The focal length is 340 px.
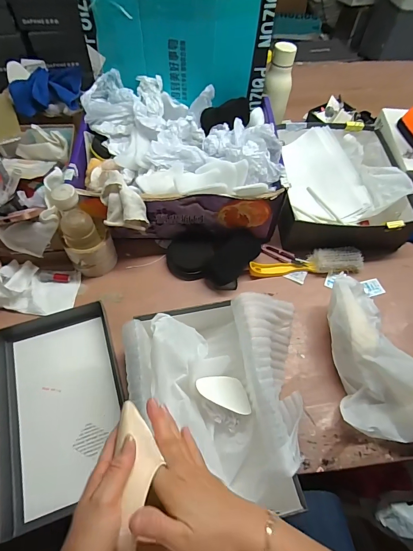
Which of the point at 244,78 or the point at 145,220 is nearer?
the point at 145,220

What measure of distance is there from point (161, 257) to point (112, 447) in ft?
1.349

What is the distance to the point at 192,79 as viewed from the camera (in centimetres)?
70.4

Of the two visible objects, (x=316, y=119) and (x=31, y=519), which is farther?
(x=316, y=119)

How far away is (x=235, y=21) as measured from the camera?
62.5 centimetres

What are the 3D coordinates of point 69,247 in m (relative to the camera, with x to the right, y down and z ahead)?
(-0.249, -0.051, 0.620)

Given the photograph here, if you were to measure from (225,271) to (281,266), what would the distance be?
0.411 feet

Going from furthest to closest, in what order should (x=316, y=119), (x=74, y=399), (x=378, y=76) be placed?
(x=378, y=76) → (x=316, y=119) → (x=74, y=399)

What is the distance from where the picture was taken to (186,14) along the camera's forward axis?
61.9 cm

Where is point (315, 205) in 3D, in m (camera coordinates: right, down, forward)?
(0.244, -0.155, 0.758)

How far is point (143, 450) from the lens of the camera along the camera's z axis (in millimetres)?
363

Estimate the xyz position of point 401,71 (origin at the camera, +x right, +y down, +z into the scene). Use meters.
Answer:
(0.628, -0.657, 1.098)

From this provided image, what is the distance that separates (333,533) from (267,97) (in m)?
0.801

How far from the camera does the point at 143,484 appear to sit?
34.5cm

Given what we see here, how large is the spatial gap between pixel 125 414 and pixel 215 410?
156mm

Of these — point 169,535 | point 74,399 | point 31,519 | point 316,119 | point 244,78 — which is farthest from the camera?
point 316,119

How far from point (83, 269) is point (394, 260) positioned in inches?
24.95

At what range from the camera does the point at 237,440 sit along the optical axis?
18.95 inches

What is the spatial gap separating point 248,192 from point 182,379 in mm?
339

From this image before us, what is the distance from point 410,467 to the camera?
64.9 cm

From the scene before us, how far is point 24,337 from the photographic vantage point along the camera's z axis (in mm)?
598

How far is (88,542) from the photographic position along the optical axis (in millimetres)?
281
